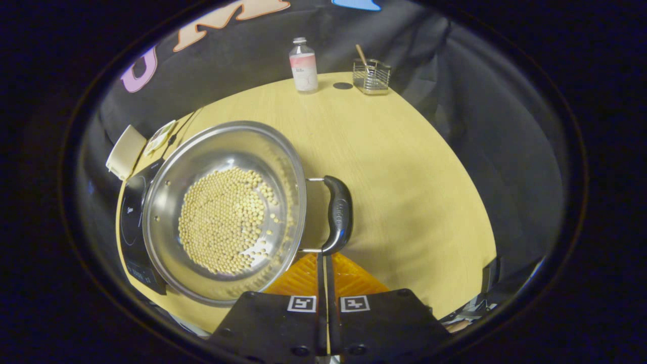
> Determine the distance from the yellow tabletop at [404, 167] to the small bottle at [303, 65]. (Unit: mm) No need to be exact.
Roughly 352 millimeters.
> I want to know how far the steel pot at [222, 212] is from point [226, 283]. (Unit: mm) No need to be exact.
Roughly 129 millimeters.
> Which is the more faraway one, point [410, 240] or point [457, 159]?
Point [457, 159].
> Measure the straight-line distance from point [410, 240] to point [287, 78]. (Unit: mm) No need to be exact.
Roughly 651 millimeters.
> I'm trying to figure out how much farther back the small bottle at [303, 65] is than the yellow tabletop at [404, 167]. Any idea (mm)? No need to be exact.
Roughly 42 millimeters.
> What depth does the camera see the steel pot at [222, 212] at (mm)? No need to be exact.
Roughly 224 millimeters.
